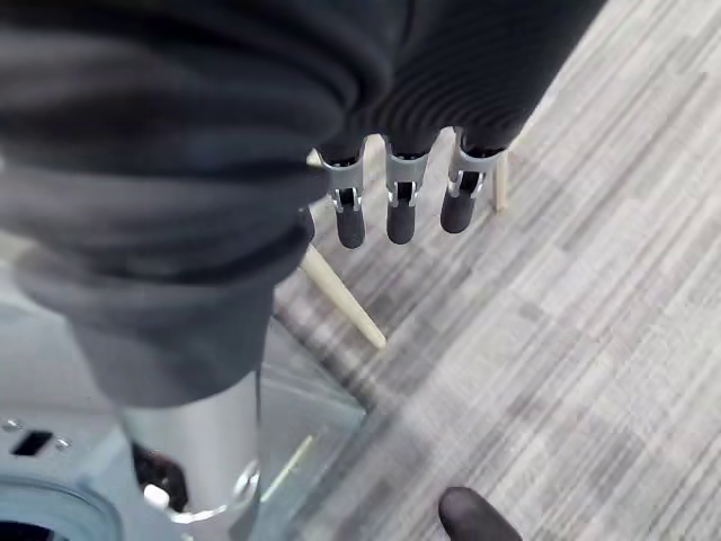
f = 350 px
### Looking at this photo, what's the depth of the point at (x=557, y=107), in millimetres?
697 millimetres.

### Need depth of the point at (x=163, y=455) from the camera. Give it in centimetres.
8.1 centimetres.

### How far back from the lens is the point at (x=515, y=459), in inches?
20.0 inches.

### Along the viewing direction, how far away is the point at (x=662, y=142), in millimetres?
603 millimetres.

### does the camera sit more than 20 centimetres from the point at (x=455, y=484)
Yes.

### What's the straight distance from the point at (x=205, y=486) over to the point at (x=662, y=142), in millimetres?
828 millimetres.

